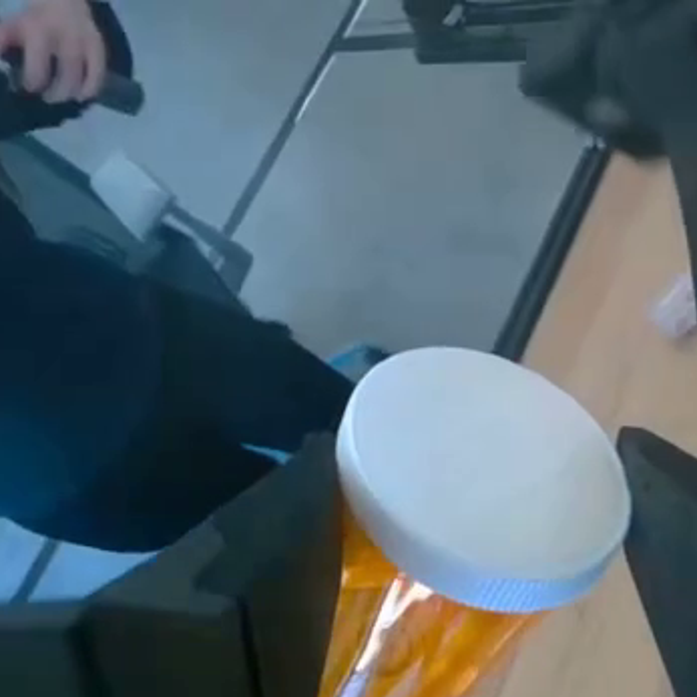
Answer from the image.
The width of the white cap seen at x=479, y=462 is forty-two millimetres.
